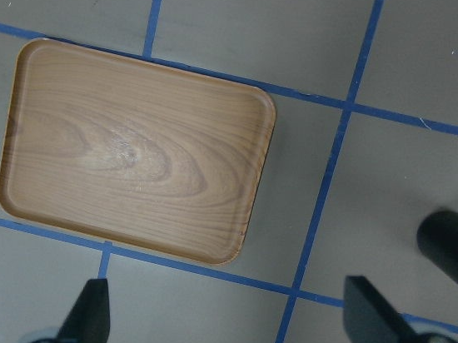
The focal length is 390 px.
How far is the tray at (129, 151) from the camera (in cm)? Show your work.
Actual size ≈ 31.3 cm
Edges: (7, 123), (257, 181)
Apparent size = √((257 − 7)² + (181 − 123)²) = 257 px
Depth = focal length × actual size ÷ apparent size = 390 × 31.3 ÷ 257 = 47.5 cm
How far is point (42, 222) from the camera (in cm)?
49.2
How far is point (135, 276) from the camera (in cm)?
49.8
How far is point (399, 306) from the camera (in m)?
0.487
